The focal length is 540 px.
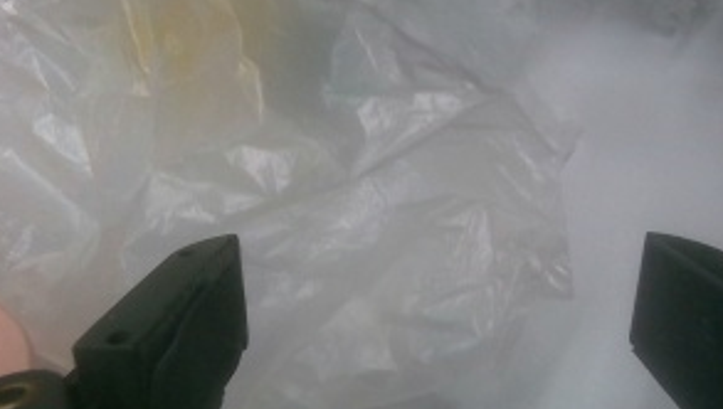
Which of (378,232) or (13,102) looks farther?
(13,102)

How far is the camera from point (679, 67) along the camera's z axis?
0.857ft

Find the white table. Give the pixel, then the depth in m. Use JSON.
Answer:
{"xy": [667, 158], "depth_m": 0.225}

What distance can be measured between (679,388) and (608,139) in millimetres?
174

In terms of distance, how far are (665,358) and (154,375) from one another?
0.078 m

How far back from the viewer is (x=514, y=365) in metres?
0.173

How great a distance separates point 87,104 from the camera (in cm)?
25.0

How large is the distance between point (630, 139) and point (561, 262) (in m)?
0.077

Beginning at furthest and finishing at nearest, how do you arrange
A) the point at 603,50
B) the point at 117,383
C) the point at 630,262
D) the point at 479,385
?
1. the point at 603,50
2. the point at 630,262
3. the point at 479,385
4. the point at 117,383

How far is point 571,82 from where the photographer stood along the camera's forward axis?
260 millimetres

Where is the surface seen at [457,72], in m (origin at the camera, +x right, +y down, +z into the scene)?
(0.047, -0.064, 0.263)

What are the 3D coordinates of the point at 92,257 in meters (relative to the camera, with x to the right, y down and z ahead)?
(-0.101, 0.020, 0.206)

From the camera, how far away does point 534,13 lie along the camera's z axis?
298mm

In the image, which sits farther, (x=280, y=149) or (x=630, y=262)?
(x=280, y=149)

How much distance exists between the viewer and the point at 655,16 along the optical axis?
289 mm

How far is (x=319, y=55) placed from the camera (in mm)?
267

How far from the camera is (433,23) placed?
0.295 meters

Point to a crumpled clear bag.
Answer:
[272, 171]

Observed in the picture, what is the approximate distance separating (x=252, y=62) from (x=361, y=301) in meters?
0.134
